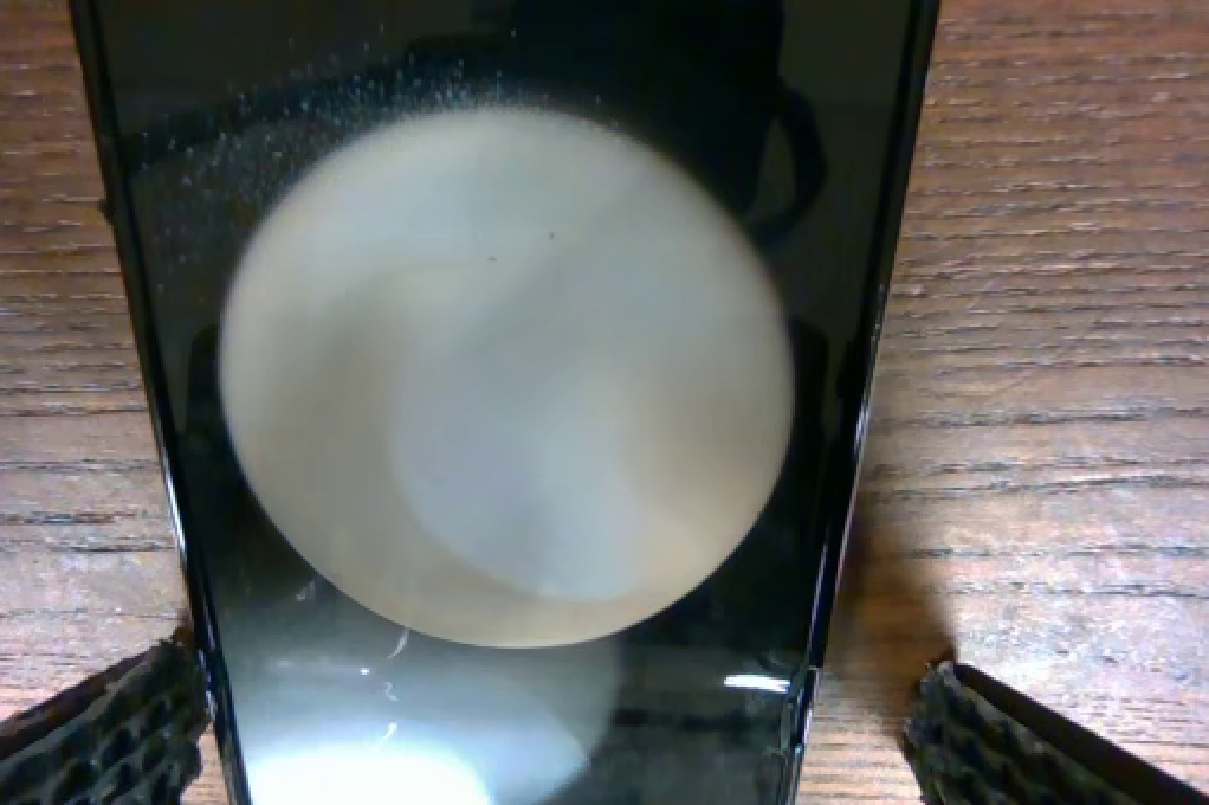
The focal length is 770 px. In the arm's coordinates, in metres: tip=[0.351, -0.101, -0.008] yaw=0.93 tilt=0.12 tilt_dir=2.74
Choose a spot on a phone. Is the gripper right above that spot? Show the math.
Phone: pixel (611, 742)
Going straight down, the gripper lands at: (566, 693)
Error right in the image ≈ 0.006 m
Error up in the image ≈ -0.008 m
Image right, in the arm's axes = (cos(yaw), sin(yaw)) = (cos(0.93), sin(0.93)) = (0.598, 0.802)
Image up, in the arm's axes = (-sin(yaw), cos(yaw)) = (-0.802, 0.598)
Move = error right · image right + error up · image up = 0.006 · (0.598, 0.802) + (-0.008) · (-0.802, 0.598) = (0.010, 0.000) m
Target = tip + move = (0.351, -0.101) + (0.010, 0.000) = (0.361, -0.101) m
Length of the move = √(0.010² + 0.000²) = 0.010 m
Lined up (within 0.02 m)? 0.010 < 0.02, so yes
